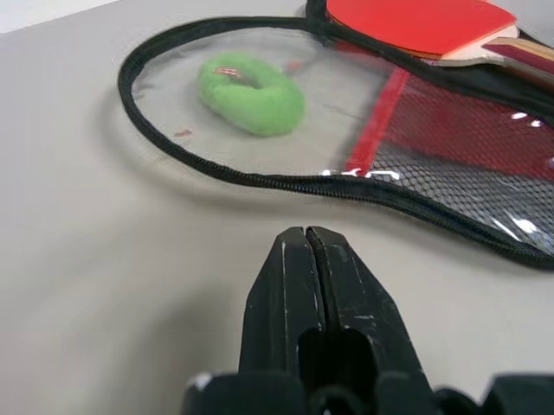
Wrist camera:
> Which is at less depth: pixel (428, 201) or pixel (236, 132)?
pixel (428, 201)
> Kindly provide the distance between pixel (504, 273) and pixel (460, 220). Measure in centimeters. Roughly is fine. Leave out the unit.
3
> How far from the camera would you say pixel (515, 254) is, in centimeters? Roughly is fine. Leave out the unit.
15
